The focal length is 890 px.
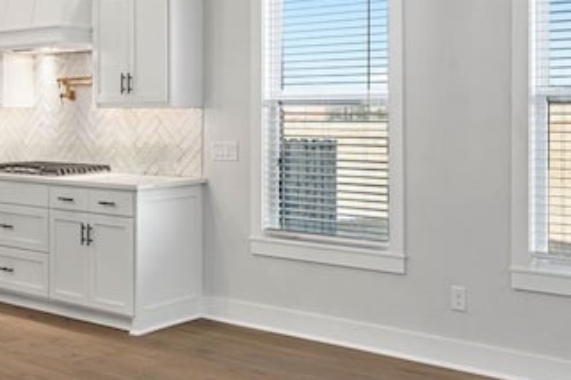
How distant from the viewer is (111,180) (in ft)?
18.0

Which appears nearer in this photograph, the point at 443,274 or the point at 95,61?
the point at 443,274

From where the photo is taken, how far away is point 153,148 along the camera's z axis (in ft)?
19.4

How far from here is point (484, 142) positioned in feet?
15.0

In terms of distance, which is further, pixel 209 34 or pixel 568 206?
pixel 209 34

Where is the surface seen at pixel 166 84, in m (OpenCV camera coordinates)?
(-0.72, -0.64, 5.35)

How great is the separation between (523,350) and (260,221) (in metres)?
1.69

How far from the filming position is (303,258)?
524cm

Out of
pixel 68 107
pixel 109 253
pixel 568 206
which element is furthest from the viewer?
pixel 68 107

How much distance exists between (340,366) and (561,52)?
6.26 feet

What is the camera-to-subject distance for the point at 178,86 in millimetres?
5392

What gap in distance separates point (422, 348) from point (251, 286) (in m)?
1.15

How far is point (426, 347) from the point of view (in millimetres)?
4819

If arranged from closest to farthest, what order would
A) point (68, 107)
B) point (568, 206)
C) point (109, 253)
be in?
point (568, 206)
point (109, 253)
point (68, 107)

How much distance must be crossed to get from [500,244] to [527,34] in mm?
1038

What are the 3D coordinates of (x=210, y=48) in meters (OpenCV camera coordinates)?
(-0.47, -0.89, 5.55)

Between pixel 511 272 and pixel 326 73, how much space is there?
1524 millimetres

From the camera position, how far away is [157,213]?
209 inches

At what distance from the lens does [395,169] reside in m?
4.86

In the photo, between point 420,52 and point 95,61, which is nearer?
point 420,52

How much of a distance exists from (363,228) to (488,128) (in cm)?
93

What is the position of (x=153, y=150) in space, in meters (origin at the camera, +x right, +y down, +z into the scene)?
(-0.88, -0.27, 5.92)

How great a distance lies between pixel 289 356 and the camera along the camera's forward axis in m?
4.86
